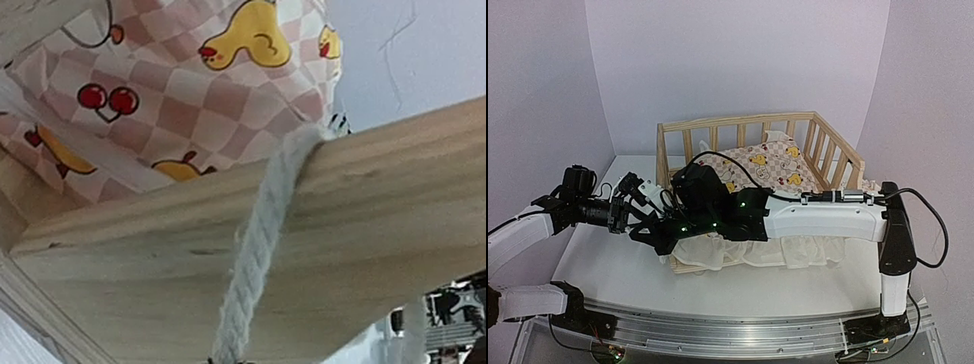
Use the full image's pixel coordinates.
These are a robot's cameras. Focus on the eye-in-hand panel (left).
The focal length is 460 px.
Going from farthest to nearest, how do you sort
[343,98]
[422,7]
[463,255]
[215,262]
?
[343,98], [422,7], [215,262], [463,255]

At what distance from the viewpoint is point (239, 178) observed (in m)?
0.100

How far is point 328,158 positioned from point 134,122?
0.409ft

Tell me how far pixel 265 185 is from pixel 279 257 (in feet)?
0.068

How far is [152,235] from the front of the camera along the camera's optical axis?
10.8 cm

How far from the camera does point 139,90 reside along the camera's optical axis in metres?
0.191

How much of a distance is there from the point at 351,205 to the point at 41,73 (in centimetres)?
14.3

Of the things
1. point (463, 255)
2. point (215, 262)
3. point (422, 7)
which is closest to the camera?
point (463, 255)

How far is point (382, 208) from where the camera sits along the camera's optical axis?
0.277ft

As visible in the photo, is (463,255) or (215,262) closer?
(463,255)

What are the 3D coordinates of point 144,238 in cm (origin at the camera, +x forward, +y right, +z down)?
(10.9, -2.4, 1.4)

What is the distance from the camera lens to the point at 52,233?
131 mm

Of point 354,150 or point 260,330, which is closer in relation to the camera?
point 354,150

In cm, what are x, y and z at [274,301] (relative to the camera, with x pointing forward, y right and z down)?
(11.2, 0.8, 3.0)

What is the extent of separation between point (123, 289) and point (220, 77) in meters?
0.107

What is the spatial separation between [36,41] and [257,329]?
91 millimetres

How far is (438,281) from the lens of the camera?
94 mm

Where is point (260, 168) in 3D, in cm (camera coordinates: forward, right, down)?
(9.8, 0.4, -0.3)

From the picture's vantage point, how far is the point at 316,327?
0.377 ft

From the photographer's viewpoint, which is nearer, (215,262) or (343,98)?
(215,262)

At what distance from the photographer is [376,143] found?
3.35 inches

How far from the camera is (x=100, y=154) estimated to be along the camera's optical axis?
19.2cm

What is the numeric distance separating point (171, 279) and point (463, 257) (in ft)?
0.235
